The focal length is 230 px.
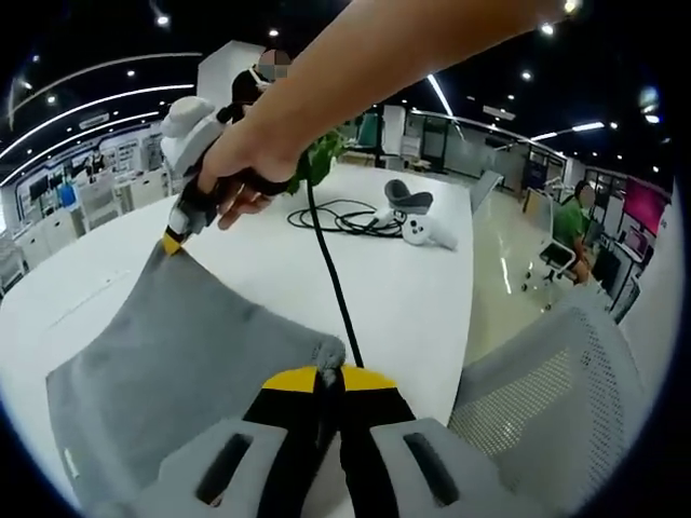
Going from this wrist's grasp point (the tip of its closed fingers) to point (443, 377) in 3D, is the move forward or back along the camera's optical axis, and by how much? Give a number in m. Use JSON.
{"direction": "forward", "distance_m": 0.093}

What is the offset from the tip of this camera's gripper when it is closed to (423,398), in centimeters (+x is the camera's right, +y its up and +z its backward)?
(8.9, -9.2, -7.1)

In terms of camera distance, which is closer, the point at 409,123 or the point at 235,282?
the point at 235,282

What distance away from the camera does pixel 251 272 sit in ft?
1.23

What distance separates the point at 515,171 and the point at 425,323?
7.40 metres

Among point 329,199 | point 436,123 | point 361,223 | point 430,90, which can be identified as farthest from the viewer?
point 436,123

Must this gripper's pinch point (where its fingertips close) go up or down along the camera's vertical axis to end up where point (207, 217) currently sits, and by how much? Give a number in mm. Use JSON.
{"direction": "up", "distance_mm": 106}

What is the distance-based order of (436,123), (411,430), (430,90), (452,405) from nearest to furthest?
(411,430) < (452,405) < (430,90) < (436,123)

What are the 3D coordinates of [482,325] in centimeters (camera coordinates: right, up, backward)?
(103.3, -46.4, -138.9)

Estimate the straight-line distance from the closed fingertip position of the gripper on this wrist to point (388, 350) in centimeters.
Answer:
15.2

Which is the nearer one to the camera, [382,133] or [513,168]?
[382,133]

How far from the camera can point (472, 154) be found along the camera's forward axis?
5377mm

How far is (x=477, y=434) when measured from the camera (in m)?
0.14

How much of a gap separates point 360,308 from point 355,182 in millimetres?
863

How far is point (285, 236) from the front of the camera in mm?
501

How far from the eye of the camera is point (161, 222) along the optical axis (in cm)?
56.7

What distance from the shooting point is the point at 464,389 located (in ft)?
0.66

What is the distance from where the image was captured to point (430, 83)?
13.836ft

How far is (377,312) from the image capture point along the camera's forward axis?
31.0 cm

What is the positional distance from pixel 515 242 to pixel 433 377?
138.48 inches

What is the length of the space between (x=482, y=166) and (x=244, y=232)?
7078mm

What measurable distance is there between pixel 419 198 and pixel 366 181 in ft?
1.82

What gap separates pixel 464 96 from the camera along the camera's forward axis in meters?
4.31

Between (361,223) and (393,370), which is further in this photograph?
(361,223)

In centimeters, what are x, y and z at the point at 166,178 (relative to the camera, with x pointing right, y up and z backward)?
(-194.6, 93.3, -188.6)

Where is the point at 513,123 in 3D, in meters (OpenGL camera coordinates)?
(5.150, 4.115, -4.352)

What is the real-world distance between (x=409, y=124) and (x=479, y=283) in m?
6.01
